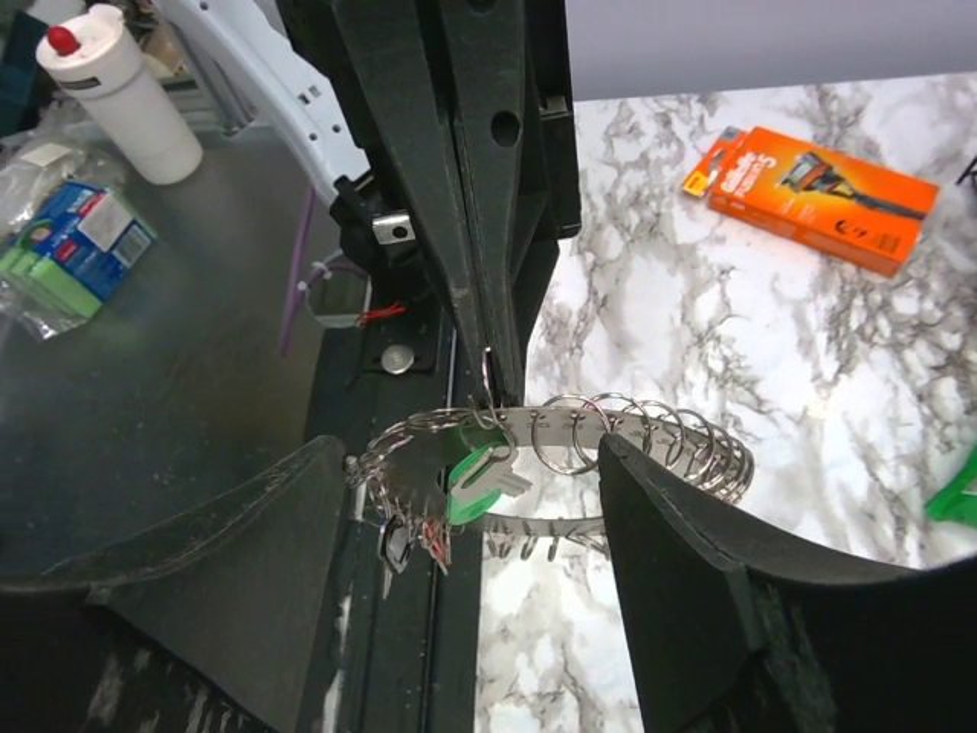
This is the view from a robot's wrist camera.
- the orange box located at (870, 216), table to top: 1.0 inches
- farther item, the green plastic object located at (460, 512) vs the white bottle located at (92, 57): the white bottle
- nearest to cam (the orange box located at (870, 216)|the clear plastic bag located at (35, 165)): the orange box
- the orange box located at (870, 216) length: 7.2 inches
